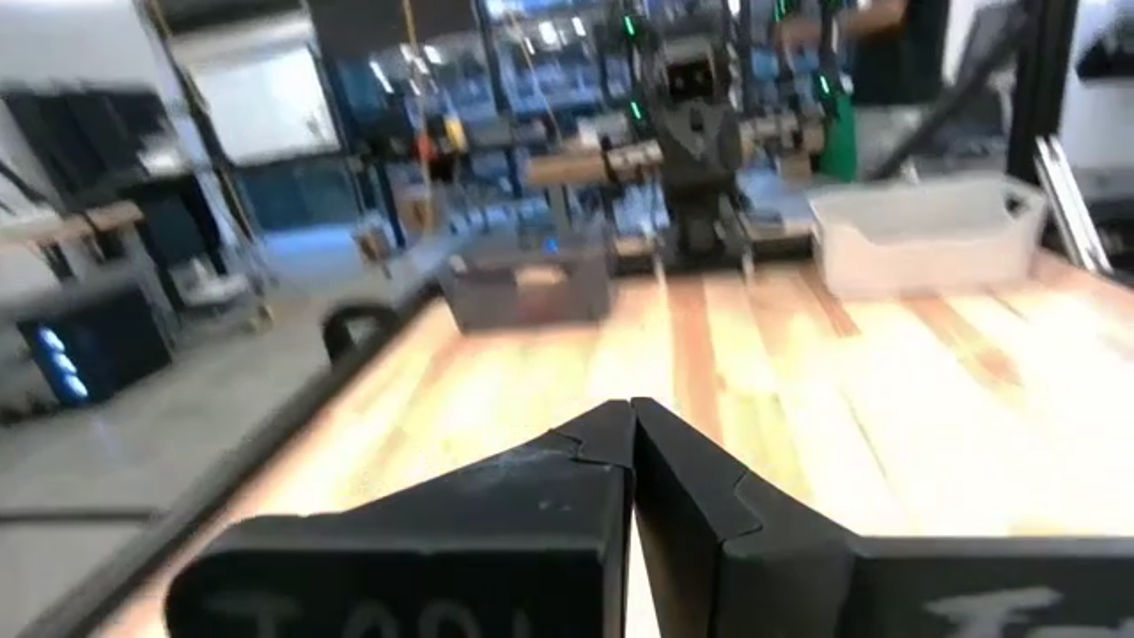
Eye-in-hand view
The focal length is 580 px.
will need to grip the gray bin near (x=521, y=280), how wide is it
A) 31.0 cm
B) 50.7 cm
C) 11.5 cm
D) 18.9 cm
D) 18.9 cm

